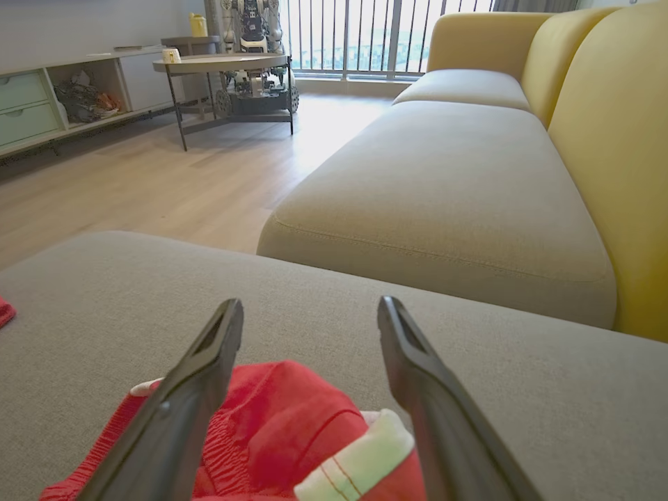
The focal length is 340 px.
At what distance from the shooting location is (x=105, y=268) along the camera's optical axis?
0.392 meters

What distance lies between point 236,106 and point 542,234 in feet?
9.064

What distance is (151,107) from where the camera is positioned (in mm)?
2411

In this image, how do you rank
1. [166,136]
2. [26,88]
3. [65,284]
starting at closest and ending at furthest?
1. [65,284]
2. [26,88]
3. [166,136]

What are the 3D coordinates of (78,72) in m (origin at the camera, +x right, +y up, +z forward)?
(-1.682, 1.179, 2.171)

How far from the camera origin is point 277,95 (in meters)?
2.803

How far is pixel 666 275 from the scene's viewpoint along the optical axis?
18.37 inches

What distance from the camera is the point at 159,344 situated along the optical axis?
281mm

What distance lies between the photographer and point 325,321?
31.6cm

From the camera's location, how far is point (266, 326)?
305mm

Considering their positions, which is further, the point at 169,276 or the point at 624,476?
the point at 169,276

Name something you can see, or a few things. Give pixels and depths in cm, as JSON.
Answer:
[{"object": "side table", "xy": [219, 67], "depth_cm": 191.4}]

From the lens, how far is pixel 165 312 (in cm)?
31.9

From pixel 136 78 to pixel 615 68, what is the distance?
2.528m

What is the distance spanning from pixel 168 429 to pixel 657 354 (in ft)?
1.316

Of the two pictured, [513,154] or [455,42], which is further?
[455,42]

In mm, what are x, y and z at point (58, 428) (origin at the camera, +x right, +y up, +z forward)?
(-193, -125, 212)

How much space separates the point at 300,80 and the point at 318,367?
4.025 meters
